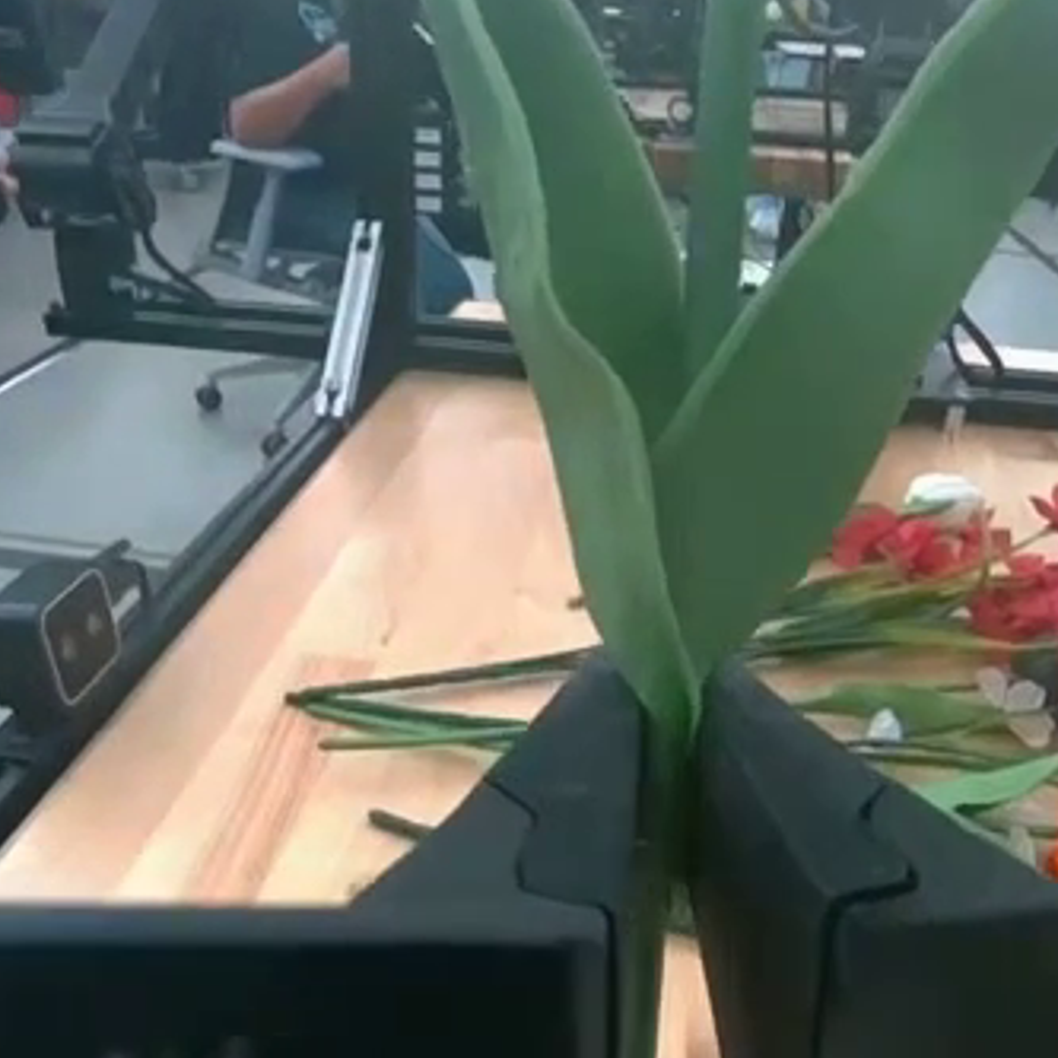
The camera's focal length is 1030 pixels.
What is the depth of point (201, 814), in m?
0.368
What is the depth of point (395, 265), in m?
0.745
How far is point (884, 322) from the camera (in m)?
0.103
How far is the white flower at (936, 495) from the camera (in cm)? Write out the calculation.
Real size ≈ 4.0 cm
Endpoints: (910, 488), (983, 509)
Apparent size = √((983 − 910)² + (509 − 488)²) = 76 px
Distance from the camera = focal length × real size ÷ apparent size = 1030 × 4.0 ÷ 76 = 54.2 cm
